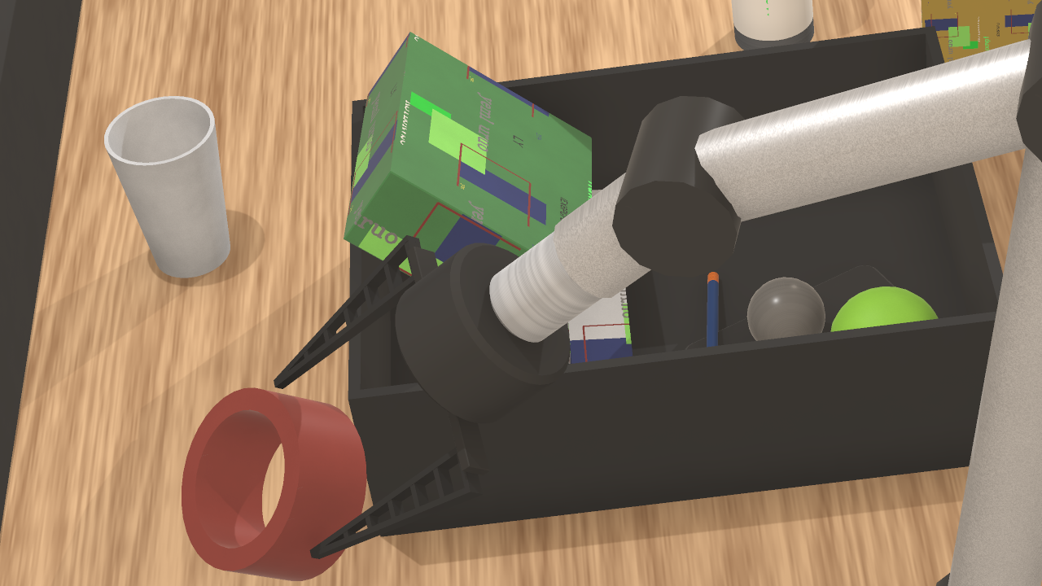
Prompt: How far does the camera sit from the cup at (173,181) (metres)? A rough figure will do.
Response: 1.8

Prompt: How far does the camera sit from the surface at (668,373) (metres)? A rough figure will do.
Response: 1.6

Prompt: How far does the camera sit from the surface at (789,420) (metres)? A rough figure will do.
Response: 1.6

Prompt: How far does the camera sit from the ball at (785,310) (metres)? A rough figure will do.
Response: 1.7

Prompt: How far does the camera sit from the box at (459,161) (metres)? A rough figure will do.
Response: 1.7

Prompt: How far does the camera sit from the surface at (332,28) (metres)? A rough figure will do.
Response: 2.1

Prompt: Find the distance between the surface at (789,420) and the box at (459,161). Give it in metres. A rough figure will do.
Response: 0.3

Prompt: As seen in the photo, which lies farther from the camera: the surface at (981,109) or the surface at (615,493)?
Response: surface at (615,493)

